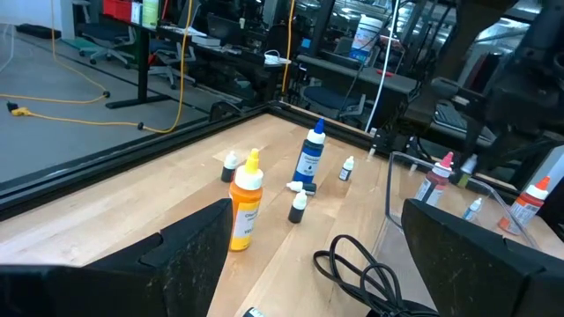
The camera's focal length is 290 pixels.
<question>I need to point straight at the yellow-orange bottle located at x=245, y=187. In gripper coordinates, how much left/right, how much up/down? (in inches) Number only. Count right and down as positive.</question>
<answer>-2.0, 2.7</answer>
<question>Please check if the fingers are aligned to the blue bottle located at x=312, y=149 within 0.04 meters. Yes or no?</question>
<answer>no</answer>
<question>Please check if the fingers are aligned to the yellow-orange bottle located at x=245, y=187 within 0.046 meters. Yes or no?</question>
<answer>no</answer>
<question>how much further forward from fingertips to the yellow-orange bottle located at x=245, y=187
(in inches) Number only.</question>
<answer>6.6</answer>
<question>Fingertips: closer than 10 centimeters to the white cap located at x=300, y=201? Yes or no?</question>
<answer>no</answer>
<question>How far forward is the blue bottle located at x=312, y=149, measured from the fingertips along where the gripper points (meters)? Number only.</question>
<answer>0.333</answer>
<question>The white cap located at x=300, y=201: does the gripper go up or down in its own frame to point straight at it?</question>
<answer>down</answer>
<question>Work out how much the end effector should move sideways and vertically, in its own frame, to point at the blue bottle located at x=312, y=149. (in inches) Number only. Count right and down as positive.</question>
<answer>1.2, 3.1</answer>
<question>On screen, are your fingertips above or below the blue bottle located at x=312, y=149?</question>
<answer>below</answer>
